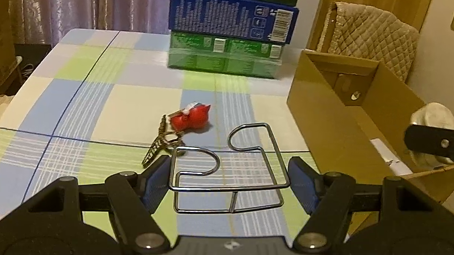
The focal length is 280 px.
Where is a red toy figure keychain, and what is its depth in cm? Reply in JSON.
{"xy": [193, 117], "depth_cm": 46.0}
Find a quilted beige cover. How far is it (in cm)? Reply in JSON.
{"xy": [367, 31], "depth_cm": 83.1}
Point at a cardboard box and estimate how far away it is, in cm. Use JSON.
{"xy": [375, 98], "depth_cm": 59.6}
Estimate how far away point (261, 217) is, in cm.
35.4
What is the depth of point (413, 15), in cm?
88.6
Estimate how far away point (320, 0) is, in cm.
82.0
